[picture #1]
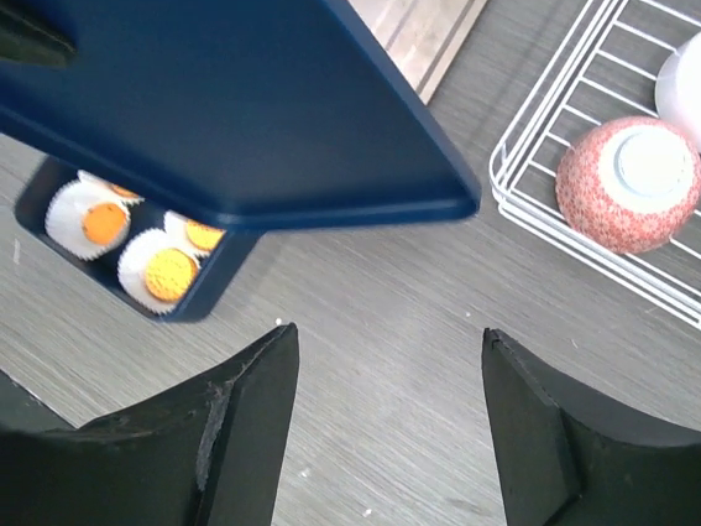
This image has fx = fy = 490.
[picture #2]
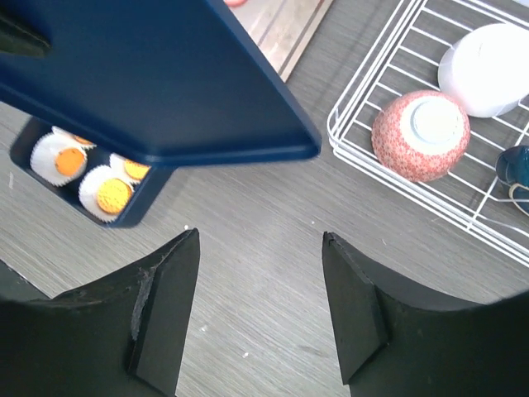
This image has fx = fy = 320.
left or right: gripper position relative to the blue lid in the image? right
